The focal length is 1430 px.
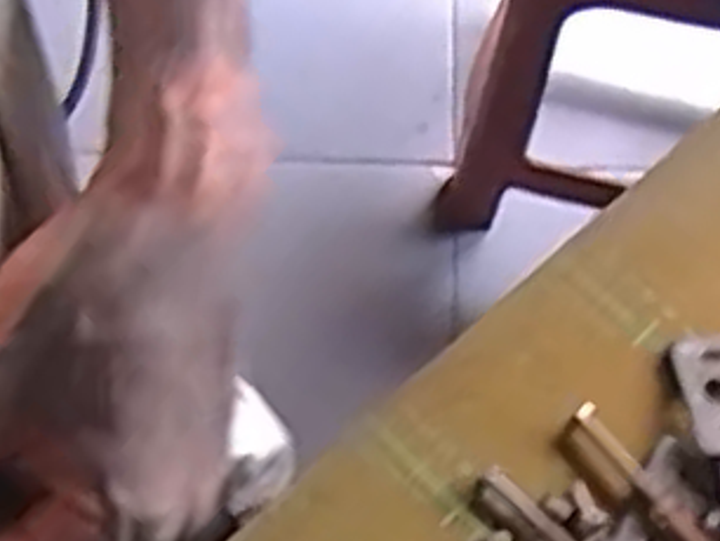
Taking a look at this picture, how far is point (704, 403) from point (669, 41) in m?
1.097

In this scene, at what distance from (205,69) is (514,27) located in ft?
3.523

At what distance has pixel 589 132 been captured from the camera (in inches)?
66.06

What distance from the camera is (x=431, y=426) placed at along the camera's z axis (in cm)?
54.3

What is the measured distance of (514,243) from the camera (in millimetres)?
1514

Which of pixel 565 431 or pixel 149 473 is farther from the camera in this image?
pixel 565 431

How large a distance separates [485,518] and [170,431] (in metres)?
0.199

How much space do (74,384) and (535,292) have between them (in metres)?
0.259

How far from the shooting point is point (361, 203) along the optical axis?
1.629 meters

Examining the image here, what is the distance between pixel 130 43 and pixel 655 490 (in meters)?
0.265

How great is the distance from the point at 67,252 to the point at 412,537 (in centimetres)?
21.6

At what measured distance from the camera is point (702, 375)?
54.5cm

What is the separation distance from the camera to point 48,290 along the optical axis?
1.161 ft

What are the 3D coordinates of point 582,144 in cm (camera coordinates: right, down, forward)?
(26.3, -14.9, 168.5)

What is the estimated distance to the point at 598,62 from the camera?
161.6 cm

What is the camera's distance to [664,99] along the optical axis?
5.271ft

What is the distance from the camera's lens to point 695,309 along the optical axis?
0.564 metres

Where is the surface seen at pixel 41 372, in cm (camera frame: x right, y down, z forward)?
(-7.8, 2.5, 35.3)

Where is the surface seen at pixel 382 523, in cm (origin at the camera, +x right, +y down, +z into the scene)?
(0.8, 9.1, 52.6)
